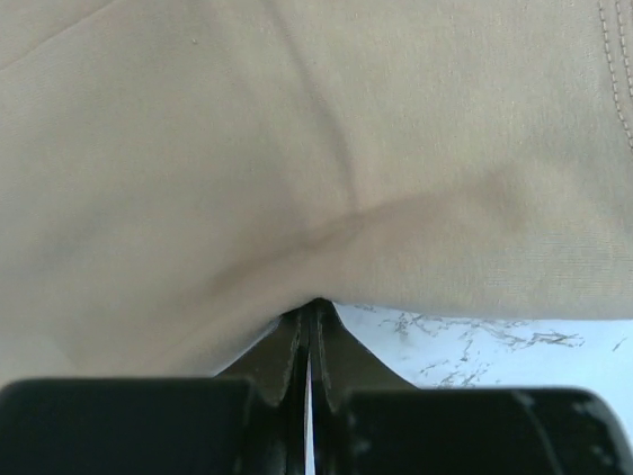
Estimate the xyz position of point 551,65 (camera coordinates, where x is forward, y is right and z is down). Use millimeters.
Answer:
(123, 65, -48)

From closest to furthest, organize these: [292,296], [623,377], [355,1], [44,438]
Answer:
[44,438], [355,1], [292,296], [623,377]

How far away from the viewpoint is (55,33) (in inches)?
4.72

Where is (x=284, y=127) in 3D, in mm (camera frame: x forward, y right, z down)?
(129, -9, -32)

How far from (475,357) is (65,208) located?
5.83 inches

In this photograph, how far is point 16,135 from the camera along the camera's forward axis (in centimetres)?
13.0

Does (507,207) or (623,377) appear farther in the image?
(623,377)

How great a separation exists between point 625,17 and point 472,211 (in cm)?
6.4

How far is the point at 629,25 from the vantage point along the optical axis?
11.9 centimetres

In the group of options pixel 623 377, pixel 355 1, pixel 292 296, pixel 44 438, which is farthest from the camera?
pixel 623 377

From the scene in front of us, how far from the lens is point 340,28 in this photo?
0.392ft

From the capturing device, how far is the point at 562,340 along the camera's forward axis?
0.511 feet

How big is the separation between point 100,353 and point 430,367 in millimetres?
120

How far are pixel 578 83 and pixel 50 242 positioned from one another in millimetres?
167

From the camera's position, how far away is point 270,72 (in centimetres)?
12.4

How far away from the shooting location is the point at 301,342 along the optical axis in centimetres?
9.9

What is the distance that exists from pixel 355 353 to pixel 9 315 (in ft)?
0.424

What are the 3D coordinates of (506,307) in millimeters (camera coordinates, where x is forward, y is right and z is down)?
(139, 60, 22)

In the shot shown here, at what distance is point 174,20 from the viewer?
4.67 inches

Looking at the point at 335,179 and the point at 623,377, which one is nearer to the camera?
the point at 335,179

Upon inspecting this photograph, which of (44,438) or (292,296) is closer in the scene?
(44,438)

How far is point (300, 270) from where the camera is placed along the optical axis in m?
0.140

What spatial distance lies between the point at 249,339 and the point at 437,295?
62 mm
